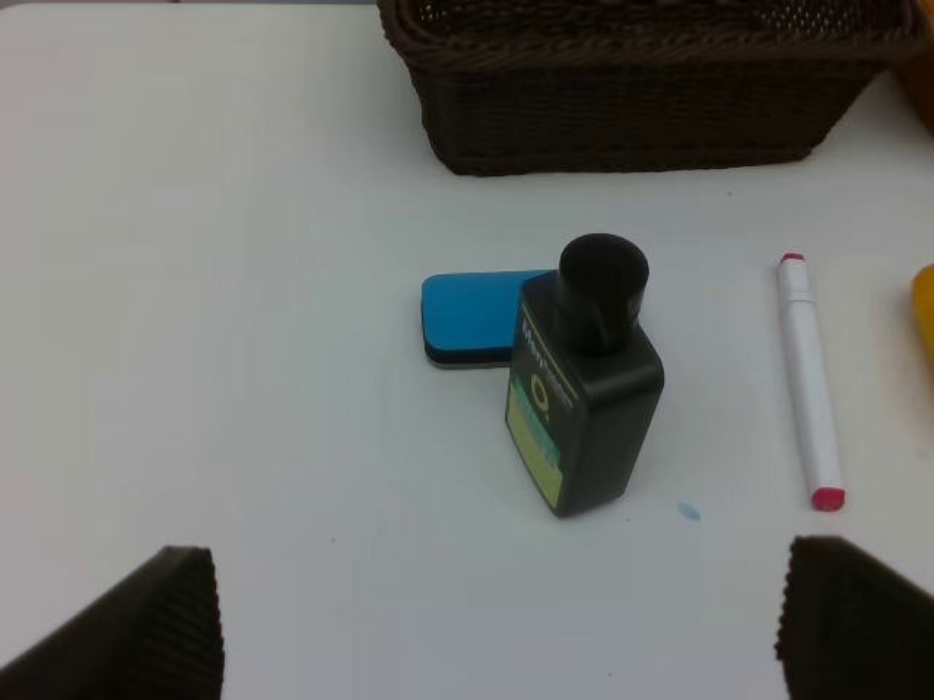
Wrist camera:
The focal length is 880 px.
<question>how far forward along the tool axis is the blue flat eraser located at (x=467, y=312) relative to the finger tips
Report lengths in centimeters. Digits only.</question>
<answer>31.6</answer>
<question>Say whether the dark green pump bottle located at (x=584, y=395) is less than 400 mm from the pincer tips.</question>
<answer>yes</answer>
